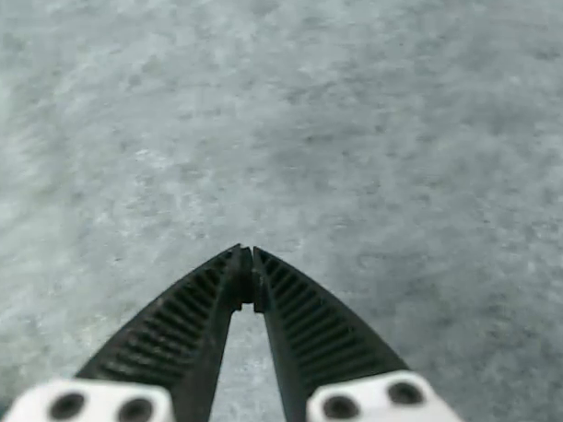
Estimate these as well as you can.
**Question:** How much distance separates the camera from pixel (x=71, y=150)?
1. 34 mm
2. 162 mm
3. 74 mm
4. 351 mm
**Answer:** 2. 162 mm

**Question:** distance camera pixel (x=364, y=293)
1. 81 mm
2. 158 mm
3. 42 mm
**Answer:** 2. 158 mm

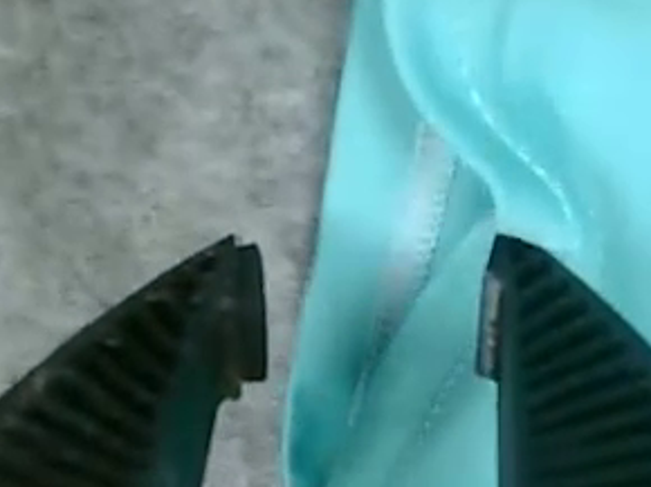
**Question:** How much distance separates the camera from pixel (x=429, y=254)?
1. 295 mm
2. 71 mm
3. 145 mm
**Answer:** 3. 145 mm

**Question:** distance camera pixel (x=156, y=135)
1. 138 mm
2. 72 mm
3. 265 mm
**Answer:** 1. 138 mm

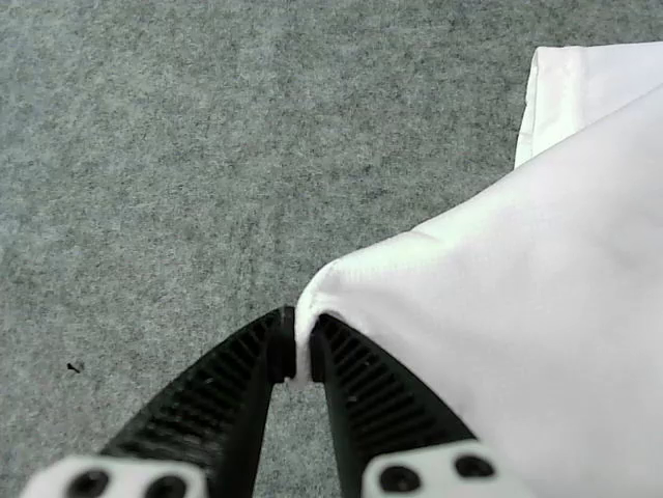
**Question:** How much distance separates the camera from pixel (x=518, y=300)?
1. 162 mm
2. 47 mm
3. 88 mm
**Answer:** 1. 162 mm

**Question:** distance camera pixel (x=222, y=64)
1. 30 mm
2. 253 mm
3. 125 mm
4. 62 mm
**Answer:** 2. 253 mm

